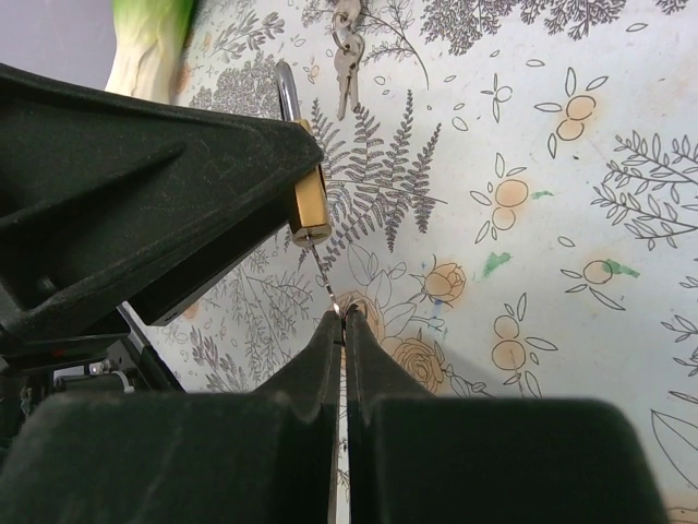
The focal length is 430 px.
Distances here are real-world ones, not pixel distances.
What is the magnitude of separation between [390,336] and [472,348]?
41 mm

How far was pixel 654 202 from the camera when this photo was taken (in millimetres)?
130

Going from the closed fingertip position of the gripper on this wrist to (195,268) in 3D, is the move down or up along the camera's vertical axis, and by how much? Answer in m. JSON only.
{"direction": "up", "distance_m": 0.019}

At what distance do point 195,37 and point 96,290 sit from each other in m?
0.38

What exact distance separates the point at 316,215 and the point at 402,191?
9.0cm

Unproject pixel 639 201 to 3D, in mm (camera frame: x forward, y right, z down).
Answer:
(133, 91, -21)

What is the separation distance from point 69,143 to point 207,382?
22.8 cm

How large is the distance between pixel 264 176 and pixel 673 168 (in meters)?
0.12

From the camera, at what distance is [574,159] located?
0.488 feet

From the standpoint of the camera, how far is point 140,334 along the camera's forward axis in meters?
0.41

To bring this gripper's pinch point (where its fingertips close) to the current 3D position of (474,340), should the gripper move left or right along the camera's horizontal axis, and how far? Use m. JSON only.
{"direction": "right", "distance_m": 0.050}

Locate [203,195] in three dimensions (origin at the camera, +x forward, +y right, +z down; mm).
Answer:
(109, -37, -18)

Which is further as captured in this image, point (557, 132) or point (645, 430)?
point (557, 132)

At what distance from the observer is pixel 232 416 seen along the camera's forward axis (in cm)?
3.4

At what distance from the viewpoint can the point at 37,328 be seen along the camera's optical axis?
0.287ft

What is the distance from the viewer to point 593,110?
0.15 meters

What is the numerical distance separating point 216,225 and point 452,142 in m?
0.12

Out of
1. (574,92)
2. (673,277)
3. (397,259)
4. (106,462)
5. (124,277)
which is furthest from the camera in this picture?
(397,259)

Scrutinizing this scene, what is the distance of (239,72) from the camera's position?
325 millimetres

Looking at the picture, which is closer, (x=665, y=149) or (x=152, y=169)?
(x=152, y=169)

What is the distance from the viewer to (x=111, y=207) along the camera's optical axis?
10.4 centimetres

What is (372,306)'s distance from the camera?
204mm

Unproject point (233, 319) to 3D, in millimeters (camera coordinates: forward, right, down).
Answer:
(288, -77, 35)

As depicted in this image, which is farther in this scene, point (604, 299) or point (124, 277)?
point (604, 299)

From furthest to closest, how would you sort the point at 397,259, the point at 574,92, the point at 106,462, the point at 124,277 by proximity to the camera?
the point at 397,259 > the point at 574,92 > the point at 124,277 > the point at 106,462

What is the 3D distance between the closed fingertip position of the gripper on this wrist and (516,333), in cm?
6.3

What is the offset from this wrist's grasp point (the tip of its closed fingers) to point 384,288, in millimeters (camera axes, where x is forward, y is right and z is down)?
(52, 18, -9)
